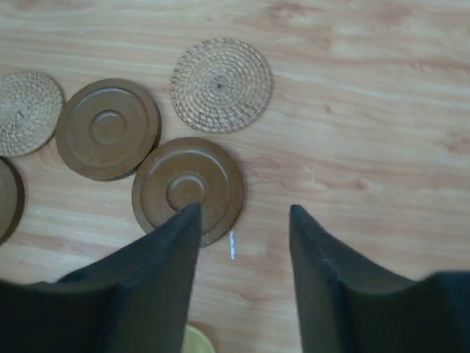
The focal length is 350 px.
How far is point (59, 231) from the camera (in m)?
0.35
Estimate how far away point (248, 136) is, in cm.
35.5
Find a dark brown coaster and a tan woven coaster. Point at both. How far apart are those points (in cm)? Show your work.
Dark brown coaster: at (191, 170), depth ≈ 34.4 cm
Tan woven coaster: at (222, 77), depth ≈ 36.7 cm
Offset in the image plane ≈ 10.1 cm
Depth offset = 36.7 - 34.4 = 2.3 cm
Distance = √(offset in the image plane² + depth offset²) = √(10.1² + 2.3²) = 10.4 cm
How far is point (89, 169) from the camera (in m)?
0.35
